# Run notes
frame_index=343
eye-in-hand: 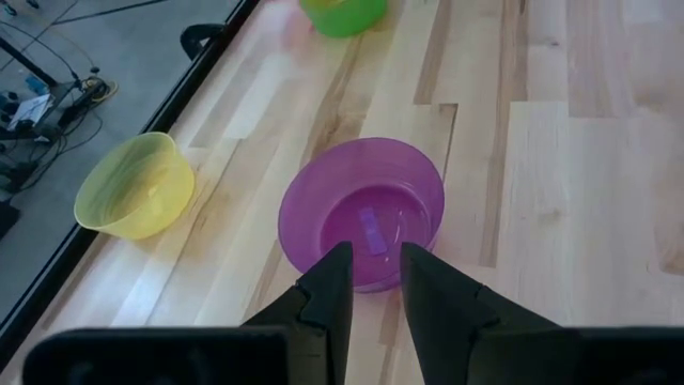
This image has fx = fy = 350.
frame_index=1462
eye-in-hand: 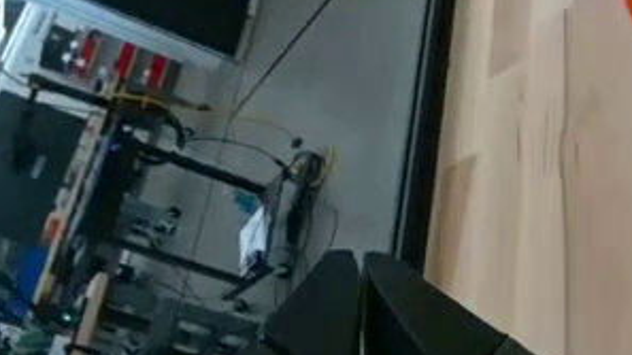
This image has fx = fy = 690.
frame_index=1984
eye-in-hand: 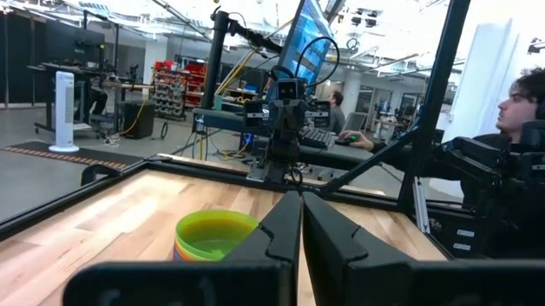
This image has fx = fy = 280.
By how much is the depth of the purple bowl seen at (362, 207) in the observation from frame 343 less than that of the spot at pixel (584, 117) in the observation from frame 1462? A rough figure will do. 9 centimetres
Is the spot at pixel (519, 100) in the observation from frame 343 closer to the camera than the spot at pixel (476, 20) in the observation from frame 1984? yep
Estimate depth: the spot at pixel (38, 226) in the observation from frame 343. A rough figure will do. approximately 218 centimetres
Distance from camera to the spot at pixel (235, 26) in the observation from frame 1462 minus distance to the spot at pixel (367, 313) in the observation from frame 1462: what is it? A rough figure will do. approximately 478 centimetres
